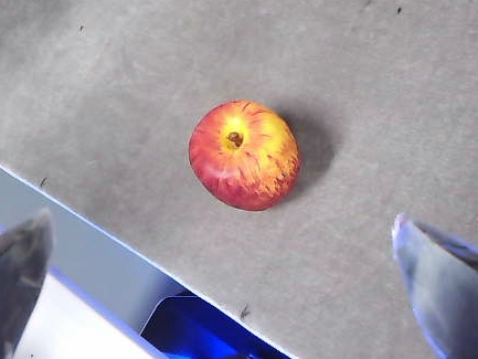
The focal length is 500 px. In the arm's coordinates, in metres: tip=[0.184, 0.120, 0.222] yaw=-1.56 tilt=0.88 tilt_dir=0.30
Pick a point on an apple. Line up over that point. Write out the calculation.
Apple: at (244, 155)
Where the gripper would land: (335, 317)
Gap right in the picture ≈ -0.039 m
Gap up in the picture ≈ 0.090 m
Picture right, in the arm's axes = (cos(yaw), sin(yaw)) = (cos(-1.56), sin(-1.56)) = (0.011, -1.000)
Picture up, in the arm's axes = (-sin(yaw), cos(yaw)) = (1.000, 0.011)
Move = gap right × picture right + gap up × picture up = -0.039 × (0.011, -1.000) + 0.090 × (1.000, 0.011) = (0.090, 0.040) m
New position = tip + move = (0.184, 0.120) + (0.090, 0.040) = (0.274, 0.160) m
Length of the move = √(0.090² + 0.040²) = 0.098 m
Lined up before moving (within 0.02 m)? 0.098 ≥ 0.02, so no
